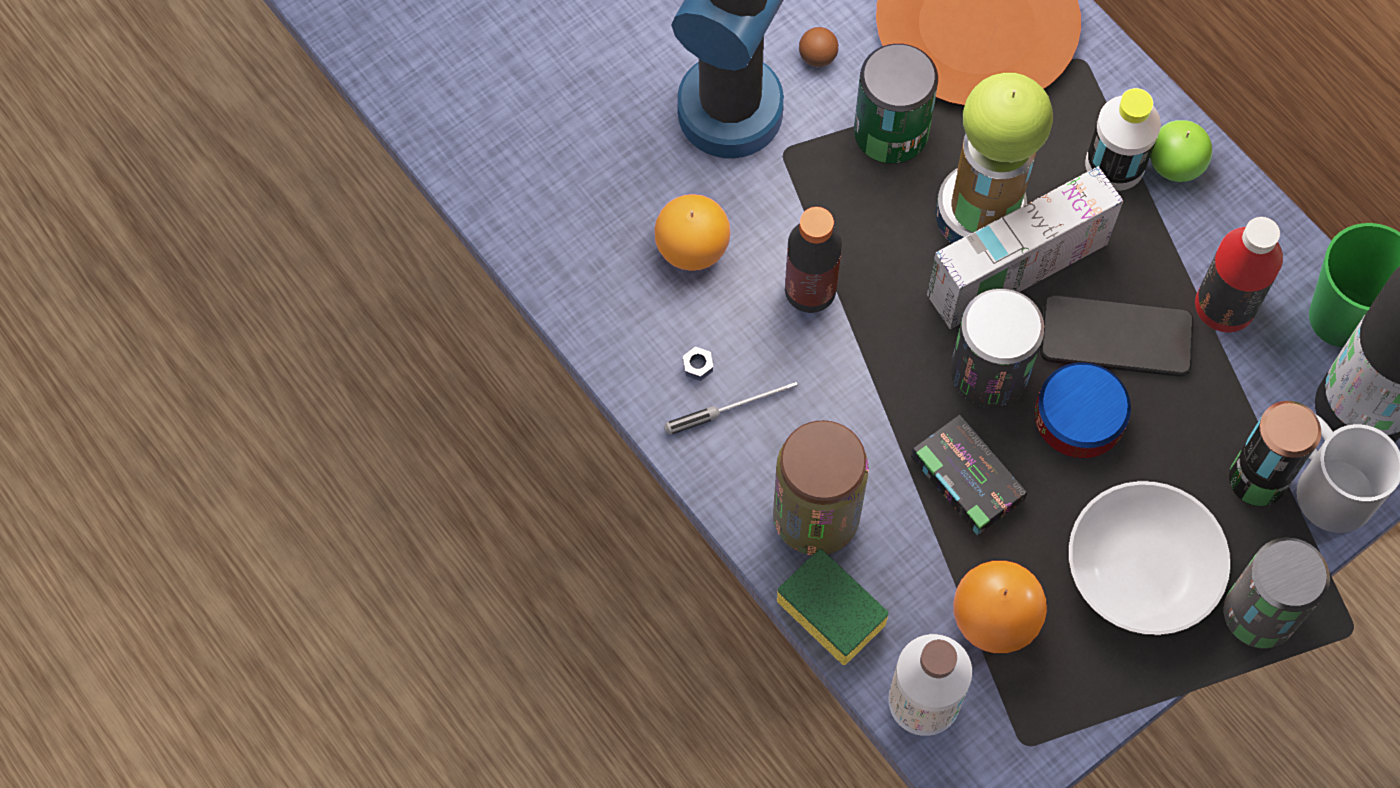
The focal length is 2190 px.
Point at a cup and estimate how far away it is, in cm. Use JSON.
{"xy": [1355, 276], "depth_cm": 207.1}
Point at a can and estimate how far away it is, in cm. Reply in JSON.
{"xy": [1275, 453], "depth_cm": 189.7}
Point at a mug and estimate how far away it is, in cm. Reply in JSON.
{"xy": [1348, 477], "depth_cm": 202.0}
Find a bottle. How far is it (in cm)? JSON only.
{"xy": [1124, 138], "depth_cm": 205.8}
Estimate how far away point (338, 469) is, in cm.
273.2
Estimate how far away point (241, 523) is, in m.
2.706
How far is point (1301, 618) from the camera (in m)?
1.880
